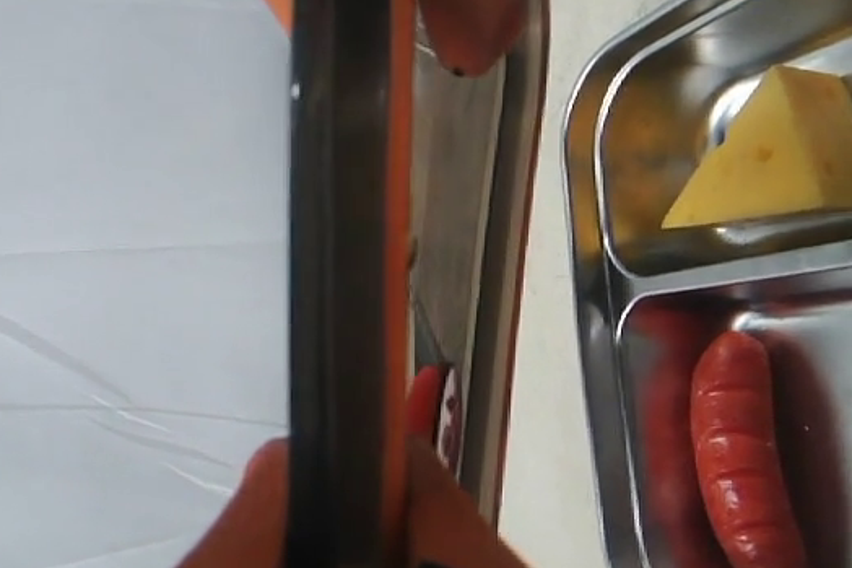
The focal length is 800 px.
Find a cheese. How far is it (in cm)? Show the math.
Location: (786, 160)
Edge pixels: (752, 96), (765, 215)
Size in the image = sqrt((765 - 752)^2 + (215 - 96)^2) = 120 px
Actual size: about 4.1 cm
Distance = focal length * actual size / size in the image = 800 * 4.1 / 120 = 27.3 cm
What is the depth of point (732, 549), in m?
0.289
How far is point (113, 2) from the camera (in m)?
0.752
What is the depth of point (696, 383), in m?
0.303
